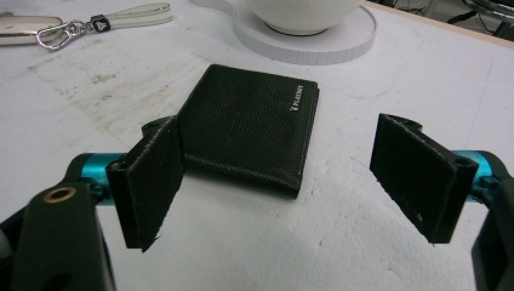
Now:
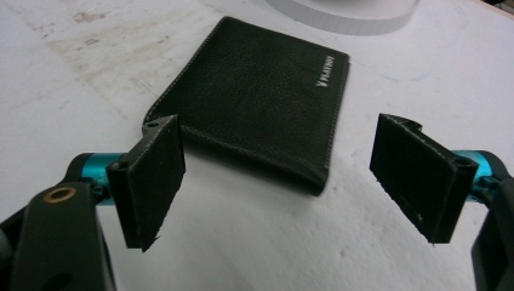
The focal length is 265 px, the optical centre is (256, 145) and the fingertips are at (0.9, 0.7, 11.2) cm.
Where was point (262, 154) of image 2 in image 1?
[246, 168]
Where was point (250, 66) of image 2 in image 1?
[234, 101]
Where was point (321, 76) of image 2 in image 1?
[294, 102]
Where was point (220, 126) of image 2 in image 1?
[211, 151]
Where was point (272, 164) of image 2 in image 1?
[254, 176]
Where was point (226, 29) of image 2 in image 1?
[213, 74]
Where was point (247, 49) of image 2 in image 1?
[231, 87]
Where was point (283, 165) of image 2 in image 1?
[263, 176]
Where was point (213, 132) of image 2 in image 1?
[206, 156]
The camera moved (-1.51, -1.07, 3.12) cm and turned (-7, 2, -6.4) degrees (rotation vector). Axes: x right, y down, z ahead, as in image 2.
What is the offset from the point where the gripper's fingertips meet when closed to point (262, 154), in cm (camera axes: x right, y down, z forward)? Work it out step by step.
Match in image 1: (246, 168)
Lens distortion: small
Without the rotation = (246, 168) rotated by (7, -2, 6.4) degrees = (236, 134)
Disparity in x = 236 − 262 = -26 px
Pixels from centre = 236 − 256 = -20 px
Depth = (focal length × move right − pixels from centre × move ahead) / disparity = (265 × (-1.51) − (-20) × 3.12) / (-26) = (-400.15 − (-62.4)) / (-26) = -337.75 / (-26) = 13.0 cm
Right of the camera = (x − centre x) × depth / focal length = (262 − 256) × 13.0 / 265 = 0.3 cm
Down from the camera = (y − centre y) × depth / focal length = (154 − 145) × 13.0 / 265 = 0.4 cm
From the fingertips = (right, down, depth) − fingertips = (0.3, 0.4, 13.0) − (0.9, 0.7, 11.2) = (-0.6, -0.3, 1.8) cm
Between the fingers? no
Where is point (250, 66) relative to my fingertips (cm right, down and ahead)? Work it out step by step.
Match in image 1: (234, 101)
Lens distortion: small
Without the rotation = (234, 101) rotated by (7, -2, 6.4) degrees = (231, 64)
Disparity in x = 231 − 250 = -19 px
Pixels from centre = 231 − 256 = -25 px
Depth = (focal length × move right − pixels from centre × move ahead) / disparity = (265 × (-1.51) − (-25) × 3.12) / (-19) = (-400.15 − (-78)) / (-19) = -322.15 / (-19) = 17.0 cm
Right of the camera = (x − centre x) × depth / focal length = (250 − 256) × 17.0 / 265 = -0.4 cm
Down from the camera = (y − centre y) × depth / focal length = (66 − 145) × 17.0 / 265 = -5.1 cm
From the fingertips = (right, down, depth) − fingertips = (-0.4, -5.1, 17.0) − (0.9, 0.7, 11.2) = (-1.3, -5.8, 5.8) cm
Between the fingers? no
